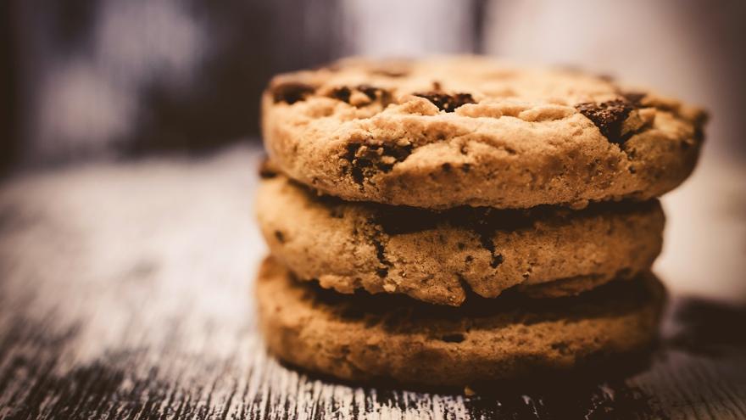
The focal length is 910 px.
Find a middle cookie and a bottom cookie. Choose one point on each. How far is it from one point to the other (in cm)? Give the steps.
Middle cookie: at (453, 244), depth: about 12.7 cm
Bottom cookie: at (449, 332), depth: about 13.2 cm
Difference across the image: about 1.3 cm
Depth difference = 13.2 - 12.7 = 0.5 cm
Distance = sqrt(difference across the image^2 + depth difference^2) = sqrt(1.3^2 + 0.5^2) = 1.4 cm
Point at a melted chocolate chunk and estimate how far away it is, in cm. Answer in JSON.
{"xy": [373, 159], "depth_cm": 12.3}
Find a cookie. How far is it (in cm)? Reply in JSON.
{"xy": [475, 135], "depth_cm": 12.1}
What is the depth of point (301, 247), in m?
0.135
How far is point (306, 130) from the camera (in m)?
0.131
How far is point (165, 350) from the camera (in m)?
0.153
